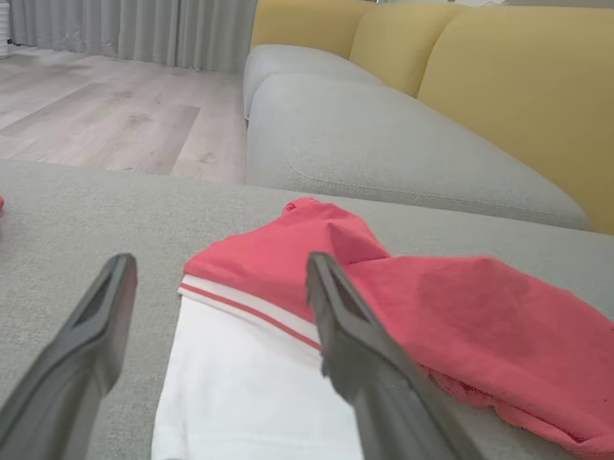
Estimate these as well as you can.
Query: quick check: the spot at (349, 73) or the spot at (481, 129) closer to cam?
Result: The spot at (481, 129).
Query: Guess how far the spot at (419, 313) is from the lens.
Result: 26.8 centimetres.
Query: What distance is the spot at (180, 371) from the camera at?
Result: 23.7 centimetres.
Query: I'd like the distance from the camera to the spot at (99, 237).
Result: 32.8 centimetres.
